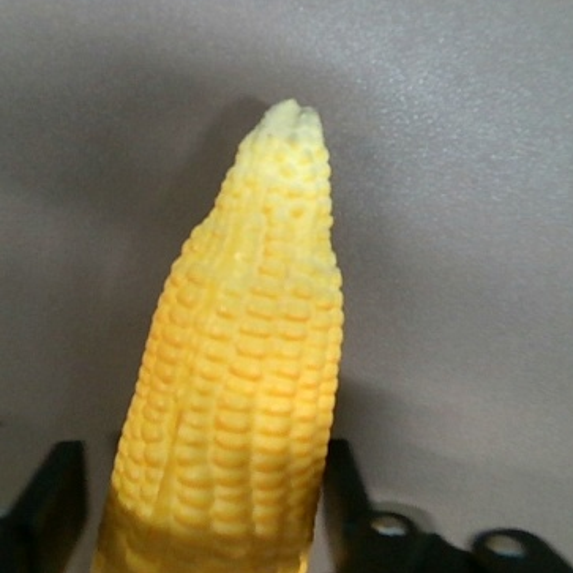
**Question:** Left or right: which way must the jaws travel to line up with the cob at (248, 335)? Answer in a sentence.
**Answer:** In this image, the cob at (248, 335) sits on the gripper's right.

